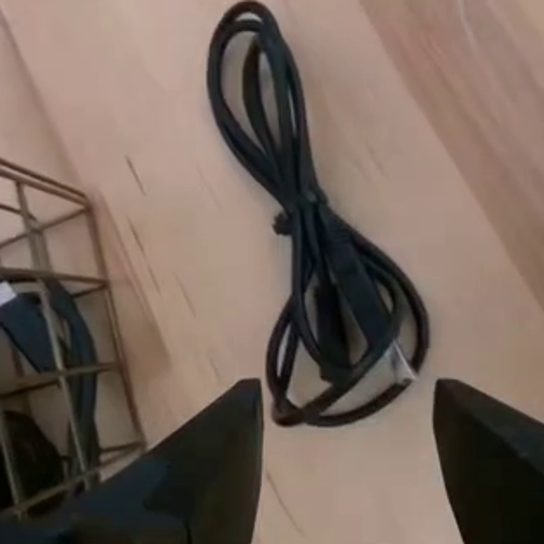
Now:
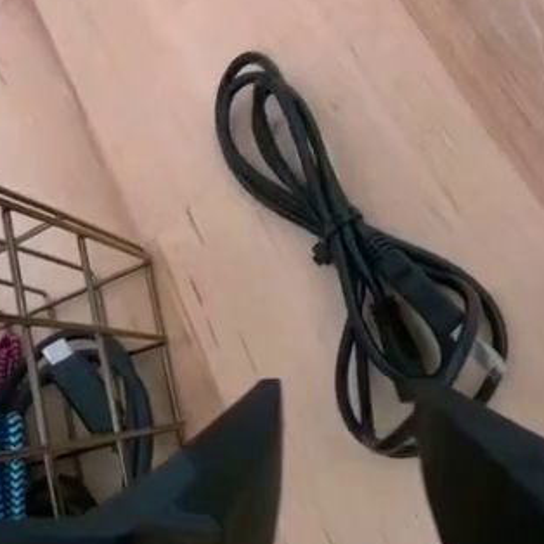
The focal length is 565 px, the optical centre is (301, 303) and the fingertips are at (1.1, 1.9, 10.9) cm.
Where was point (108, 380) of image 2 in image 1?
[51, 322]
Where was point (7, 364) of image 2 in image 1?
out of view
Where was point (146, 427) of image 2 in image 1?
[90, 364]
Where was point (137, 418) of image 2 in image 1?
[81, 356]
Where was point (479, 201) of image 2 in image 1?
[399, 158]
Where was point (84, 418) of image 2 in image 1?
[29, 357]
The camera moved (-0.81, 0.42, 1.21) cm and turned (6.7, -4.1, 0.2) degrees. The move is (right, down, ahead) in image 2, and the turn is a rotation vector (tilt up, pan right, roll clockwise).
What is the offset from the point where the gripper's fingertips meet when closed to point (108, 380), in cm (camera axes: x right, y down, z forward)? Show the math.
In image 1: (51, 322)
Lens distortion: small
Corrected for the turn = (51, 322) rotated by (-6.7, 4.1, -0.2) degrees = (96, 388)
Parallax in x = 96 - 108 = -12 px
Pixels from centre = 96 - 301 = -205 px
Depth = (focal length * move right - pixels from centre * move ahead) / parallax = (565 * (-0.81) - (-205) * 1.21) / (-12) = (-457.65 - (-248.05)) / (-12) = -209.6 / (-12) = 17.5 cm
Right of the camera = (x - centre x) * depth / focal length = (108 - 301) * 17.5 / 565 = -6.0 cm
Down from the camera = (y - centre y) * depth / focal length = (380 - 303) * 17.5 / 565 = 2.4 cm
From the fingertips = (right, down, depth) - fingertips = (-6.0, 2.4, 17.5) - (1.1, 1.9, 10.9) = (-7.1, 0.5, 6.6) cm
Is that point where the fingertips would close? no
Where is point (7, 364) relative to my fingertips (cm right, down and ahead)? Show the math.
In image 1: out of view, so can't triangulate
Depth by eye ~ 19.4 cm
Right of the camera = (x - centre x) * depth / focal length = (7 - 301) * 19.4 / 565 = -10.1 cm
Down from the camera = (y - centre y) * depth / focal length = (364 - 303) * 19.4 / 565 = 2.1 cm
From the fingertips = (right, down, depth) - fingertips = (-10.1, 2.1, 19.4) - (1.1, 1.9, 10.9) = (-11.2, 0.2, 8.5) cm
Is that point where the fingertips would close? no
